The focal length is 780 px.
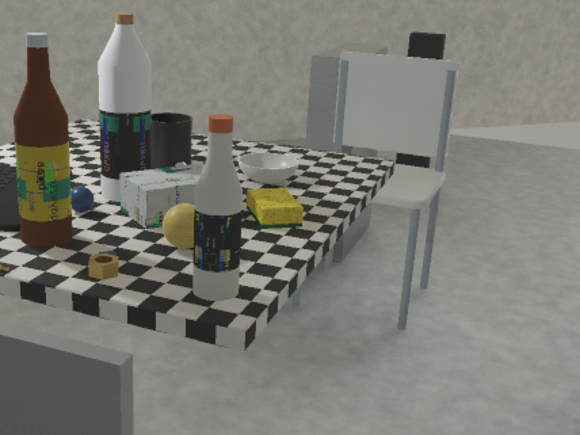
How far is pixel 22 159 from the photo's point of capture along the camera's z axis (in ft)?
3.56

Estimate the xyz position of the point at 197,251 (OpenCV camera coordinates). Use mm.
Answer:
(-117, 43, 982)

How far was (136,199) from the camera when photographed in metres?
1.24

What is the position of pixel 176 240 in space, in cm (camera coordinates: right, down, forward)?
(-16.3, 3.3, 112.1)

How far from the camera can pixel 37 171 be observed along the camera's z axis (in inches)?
42.74

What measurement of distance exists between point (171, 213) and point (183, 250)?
0.06 meters

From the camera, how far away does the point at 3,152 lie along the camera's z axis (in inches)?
62.60

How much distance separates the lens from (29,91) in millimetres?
1066

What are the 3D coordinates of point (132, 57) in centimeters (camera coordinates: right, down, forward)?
(-25.8, -26.1, 126.6)

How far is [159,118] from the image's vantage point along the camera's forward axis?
1.58m

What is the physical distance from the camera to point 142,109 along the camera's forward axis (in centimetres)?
130.0

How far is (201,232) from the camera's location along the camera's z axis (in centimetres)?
96.8

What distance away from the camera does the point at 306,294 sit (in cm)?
289.8
